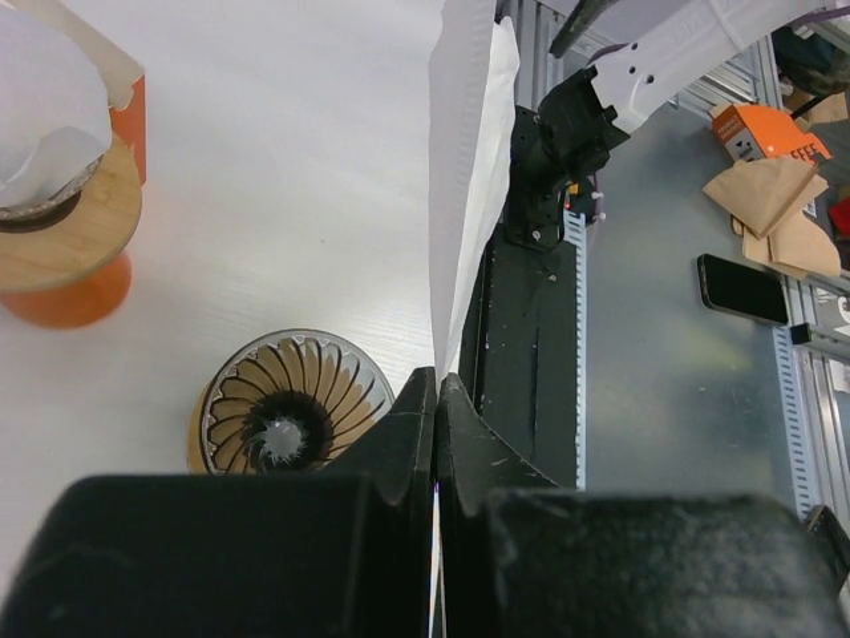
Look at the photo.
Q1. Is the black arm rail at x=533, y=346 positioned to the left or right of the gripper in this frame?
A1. right

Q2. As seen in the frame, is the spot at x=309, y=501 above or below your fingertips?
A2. below

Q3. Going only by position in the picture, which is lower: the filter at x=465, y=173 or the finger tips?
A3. the finger tips

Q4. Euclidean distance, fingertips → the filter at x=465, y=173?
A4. 6 centimetres

